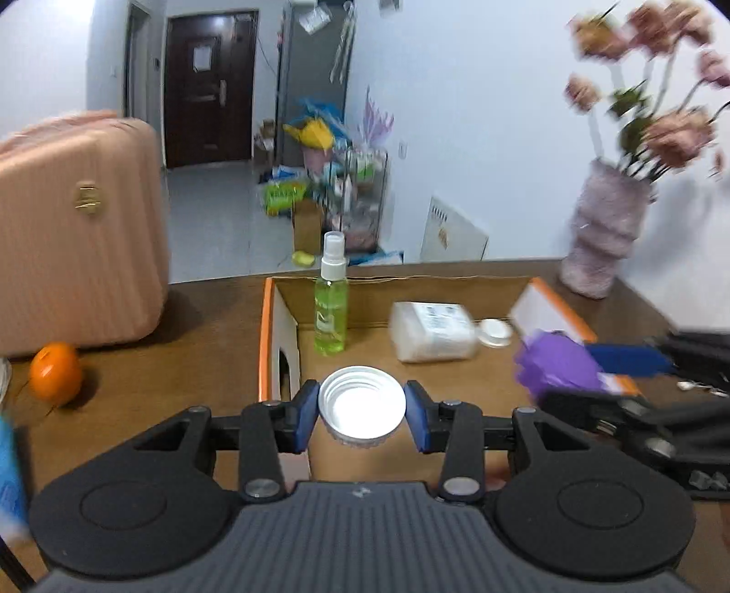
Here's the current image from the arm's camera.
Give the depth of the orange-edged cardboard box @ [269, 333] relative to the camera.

About 0.267 m.

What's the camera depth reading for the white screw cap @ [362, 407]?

I'd say 0.130 m.

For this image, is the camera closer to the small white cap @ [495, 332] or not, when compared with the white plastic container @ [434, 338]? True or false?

False.

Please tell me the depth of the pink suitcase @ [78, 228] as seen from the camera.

I'd estimate 0.222 m.

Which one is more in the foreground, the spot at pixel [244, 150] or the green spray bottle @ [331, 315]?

The green spray bottle @ [331, 315].

